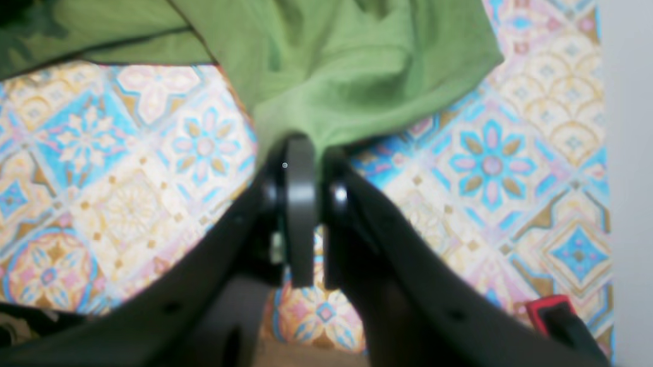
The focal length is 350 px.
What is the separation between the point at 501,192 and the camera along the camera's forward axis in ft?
0.917

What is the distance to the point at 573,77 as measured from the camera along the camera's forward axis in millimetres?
294

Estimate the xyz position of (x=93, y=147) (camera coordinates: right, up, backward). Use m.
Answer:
(-0.220, 0.034, -0.315)

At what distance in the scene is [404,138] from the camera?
295mm

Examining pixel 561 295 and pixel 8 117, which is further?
pixel 8 117

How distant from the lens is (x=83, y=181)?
0.309 meters

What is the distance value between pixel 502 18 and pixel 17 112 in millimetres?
469

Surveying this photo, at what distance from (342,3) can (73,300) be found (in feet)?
1.118

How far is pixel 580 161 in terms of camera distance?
0.280 m

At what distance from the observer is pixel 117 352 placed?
1.81 inches

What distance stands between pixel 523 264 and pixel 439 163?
0.098 m

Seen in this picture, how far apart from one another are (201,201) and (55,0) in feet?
0.854

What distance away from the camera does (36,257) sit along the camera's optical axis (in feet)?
0.977

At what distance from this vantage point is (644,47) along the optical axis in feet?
0.969

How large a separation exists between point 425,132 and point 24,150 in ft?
1.235

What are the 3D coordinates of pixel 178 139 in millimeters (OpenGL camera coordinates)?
(-136, 40, -311)

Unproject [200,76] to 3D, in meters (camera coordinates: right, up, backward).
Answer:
(-0.119, 0.101, -0.322)

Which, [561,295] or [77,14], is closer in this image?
[561,295]

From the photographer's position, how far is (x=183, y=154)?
1.008 feet

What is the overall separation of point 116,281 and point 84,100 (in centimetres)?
17.9
